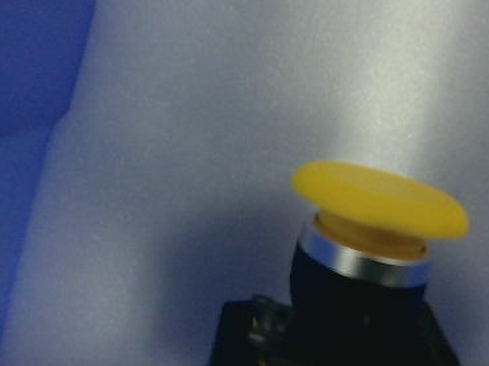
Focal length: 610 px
how long is the yellow-capped push button Answer: 1.7 inches
